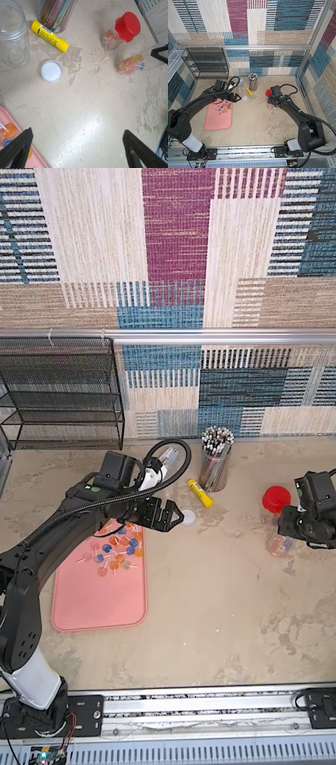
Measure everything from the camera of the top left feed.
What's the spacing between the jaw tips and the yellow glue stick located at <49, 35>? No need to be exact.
9 inches
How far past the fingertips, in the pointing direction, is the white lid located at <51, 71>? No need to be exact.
6 inches
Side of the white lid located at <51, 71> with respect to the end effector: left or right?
Left
